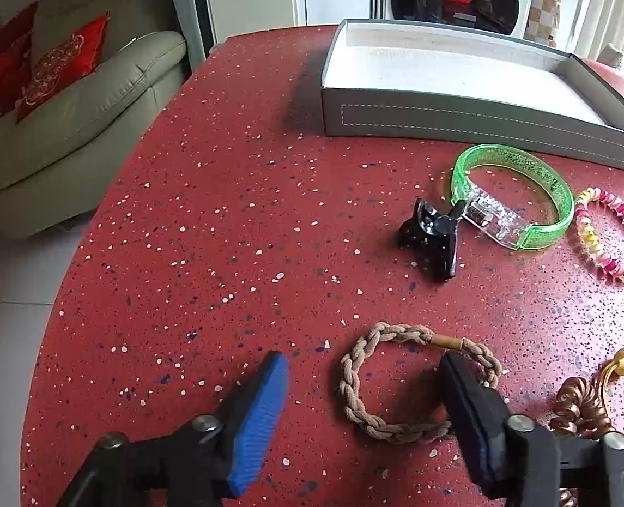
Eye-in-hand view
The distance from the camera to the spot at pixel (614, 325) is 10.3 centimetres.
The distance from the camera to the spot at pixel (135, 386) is 13.2 centimetres.
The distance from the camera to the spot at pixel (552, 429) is 8.2 centimetres.
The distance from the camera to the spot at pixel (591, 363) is 9.7 centimetres.
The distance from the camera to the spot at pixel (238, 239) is 17.1 centimetres.
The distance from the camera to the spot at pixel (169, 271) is 16.9 centimetres.
